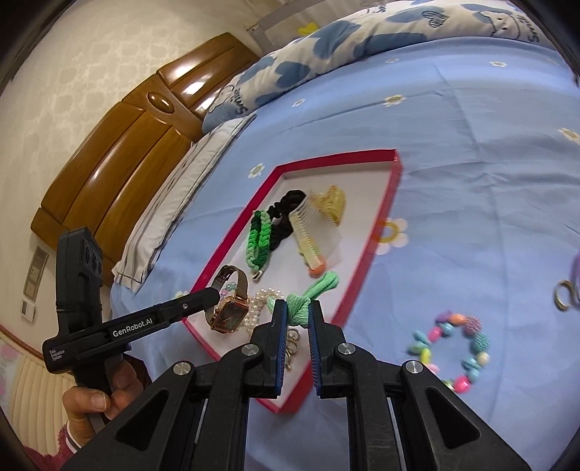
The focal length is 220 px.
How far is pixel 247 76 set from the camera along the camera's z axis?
0.77 meters

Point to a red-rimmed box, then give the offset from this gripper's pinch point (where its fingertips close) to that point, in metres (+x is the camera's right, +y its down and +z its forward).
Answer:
[384,202], offset (0.083, -0.080, 0.067)

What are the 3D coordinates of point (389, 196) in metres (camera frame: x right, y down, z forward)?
(0.095, -0.052, 0.205)

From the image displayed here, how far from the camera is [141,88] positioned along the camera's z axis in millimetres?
730

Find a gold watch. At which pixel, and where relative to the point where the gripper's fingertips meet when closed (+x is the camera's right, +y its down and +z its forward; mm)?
(230, 308), offset (-55, 14, 47)

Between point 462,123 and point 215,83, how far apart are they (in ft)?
4.51

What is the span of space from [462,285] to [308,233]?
17.1 centimetres

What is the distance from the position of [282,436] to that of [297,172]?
0.35m

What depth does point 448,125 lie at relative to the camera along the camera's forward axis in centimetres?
21.8

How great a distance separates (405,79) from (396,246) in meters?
0.42

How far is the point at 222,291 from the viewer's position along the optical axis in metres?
0.23

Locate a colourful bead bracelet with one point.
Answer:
(452, 347)

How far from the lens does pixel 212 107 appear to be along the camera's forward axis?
851mm

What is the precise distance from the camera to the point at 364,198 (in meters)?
0.24

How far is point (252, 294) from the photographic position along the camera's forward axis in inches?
10.10

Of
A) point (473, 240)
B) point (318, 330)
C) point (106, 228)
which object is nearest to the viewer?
point (318, 330)

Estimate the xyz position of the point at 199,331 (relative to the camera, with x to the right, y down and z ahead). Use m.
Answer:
(-0.127, 0.111, 0.266)

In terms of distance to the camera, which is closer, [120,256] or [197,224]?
[197,224]

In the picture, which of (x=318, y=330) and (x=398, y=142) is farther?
(x=398, y=142)

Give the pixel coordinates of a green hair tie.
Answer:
(308, 294)

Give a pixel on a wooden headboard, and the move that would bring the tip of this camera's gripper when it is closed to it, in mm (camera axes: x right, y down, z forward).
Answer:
(137, 123), offset (-769, -652, 631)

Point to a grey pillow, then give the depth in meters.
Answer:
[181,202], 0.607 meters

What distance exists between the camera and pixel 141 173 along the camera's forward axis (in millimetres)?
814
